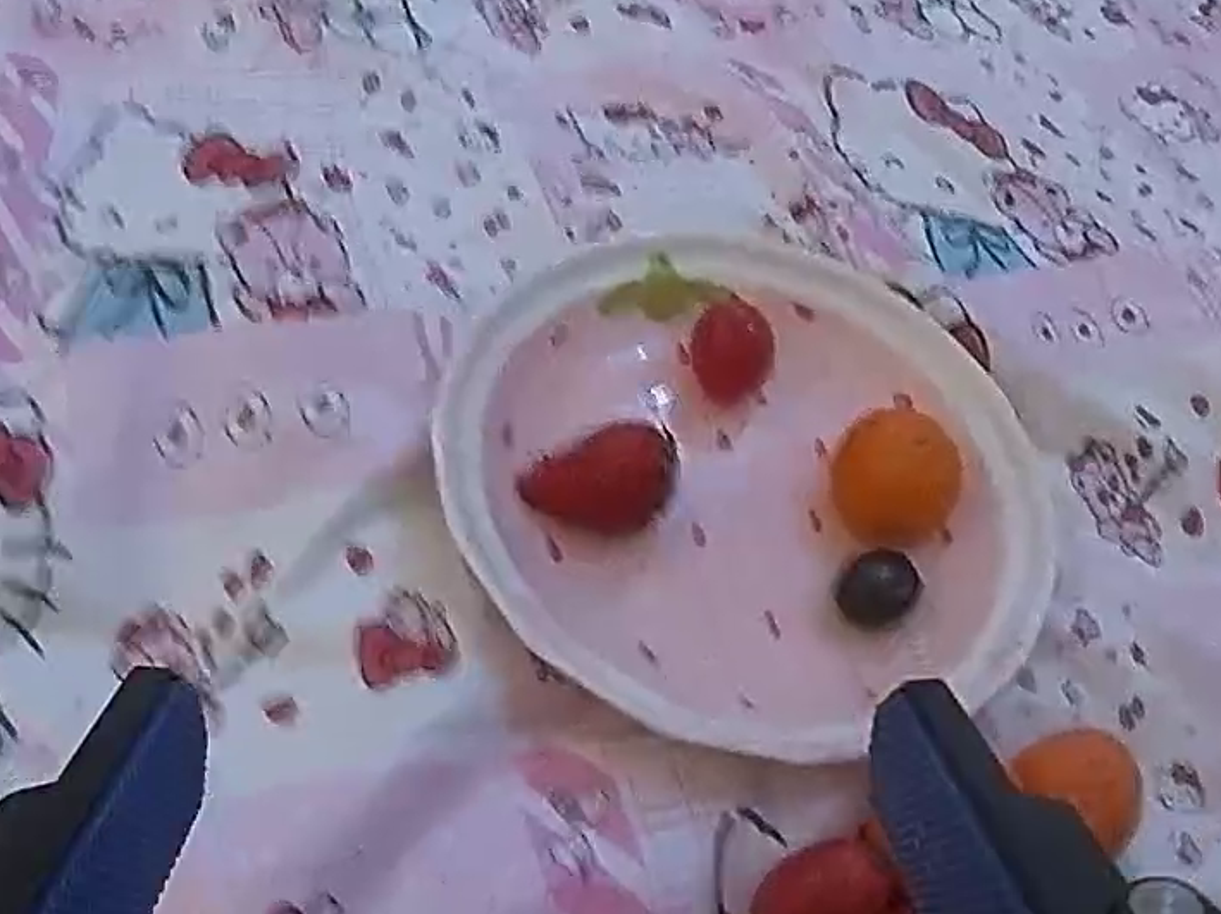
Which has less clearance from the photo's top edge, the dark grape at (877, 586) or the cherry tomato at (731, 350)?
The cherry tomato.
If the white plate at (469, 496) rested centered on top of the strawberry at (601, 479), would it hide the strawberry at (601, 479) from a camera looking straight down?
Yes.
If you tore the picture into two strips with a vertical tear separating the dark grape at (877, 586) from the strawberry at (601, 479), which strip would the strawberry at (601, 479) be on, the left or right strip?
Left.
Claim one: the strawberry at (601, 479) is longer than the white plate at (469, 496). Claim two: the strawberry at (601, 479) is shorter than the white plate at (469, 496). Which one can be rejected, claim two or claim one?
Claim one.
